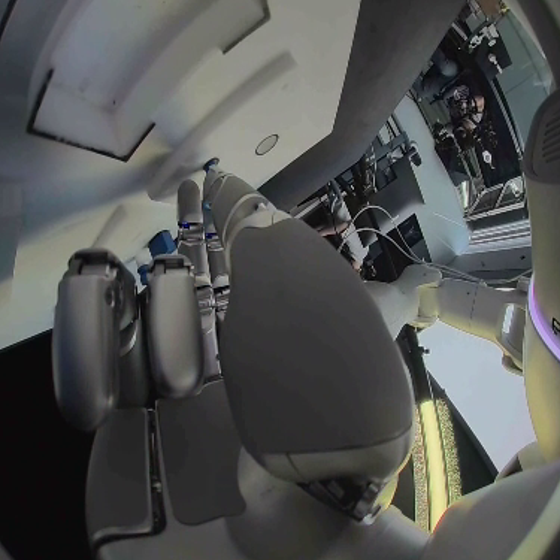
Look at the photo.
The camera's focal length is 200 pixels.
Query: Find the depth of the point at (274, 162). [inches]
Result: 8.0 in
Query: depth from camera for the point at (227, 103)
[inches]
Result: 3.5 in
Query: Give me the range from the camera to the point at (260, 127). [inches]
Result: 4.9 in
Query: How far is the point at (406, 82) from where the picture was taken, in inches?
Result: 8.4 in
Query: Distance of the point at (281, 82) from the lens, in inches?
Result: 3.7 in
